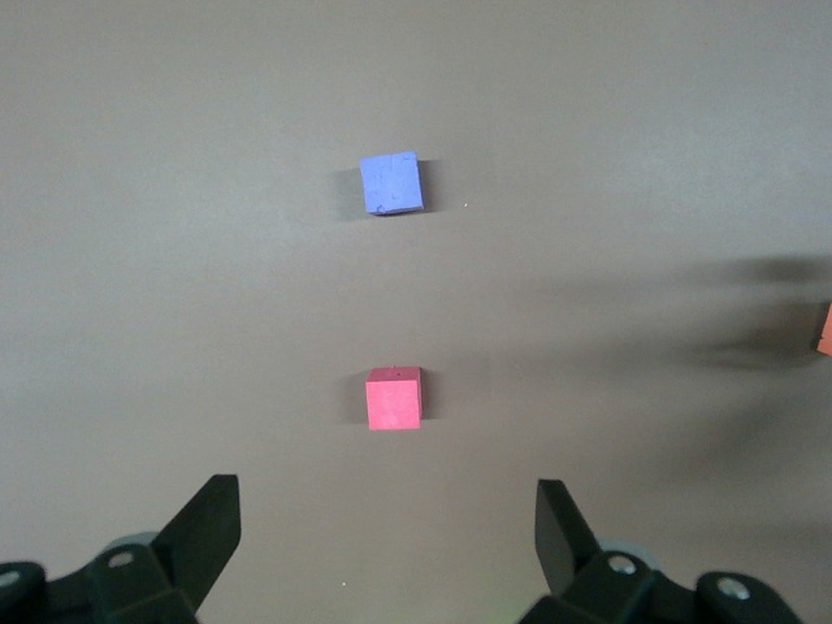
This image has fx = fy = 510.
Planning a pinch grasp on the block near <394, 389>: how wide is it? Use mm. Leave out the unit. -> 62
